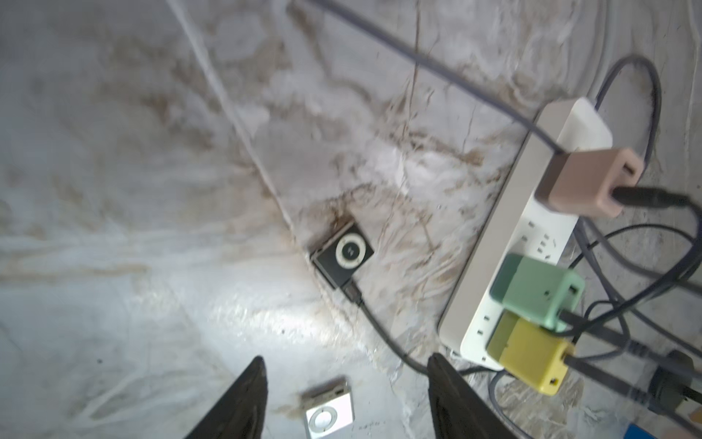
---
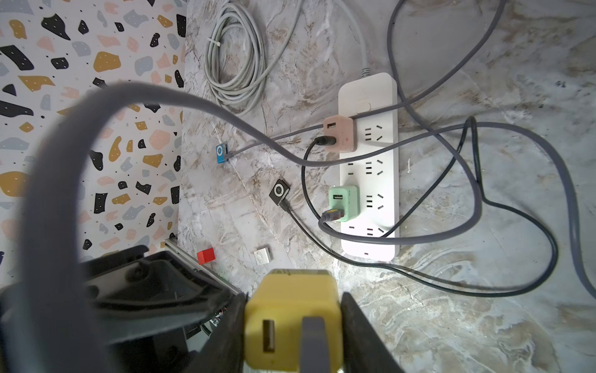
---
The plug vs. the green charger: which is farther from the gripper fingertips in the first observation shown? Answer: the plug
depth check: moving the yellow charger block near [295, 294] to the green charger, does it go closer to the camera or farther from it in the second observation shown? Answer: farther
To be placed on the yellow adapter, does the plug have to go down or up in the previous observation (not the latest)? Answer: down
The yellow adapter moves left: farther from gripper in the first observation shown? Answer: no
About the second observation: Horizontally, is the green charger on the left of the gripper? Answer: no
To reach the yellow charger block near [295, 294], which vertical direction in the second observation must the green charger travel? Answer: down
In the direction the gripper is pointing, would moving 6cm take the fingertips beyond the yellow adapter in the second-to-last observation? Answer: no
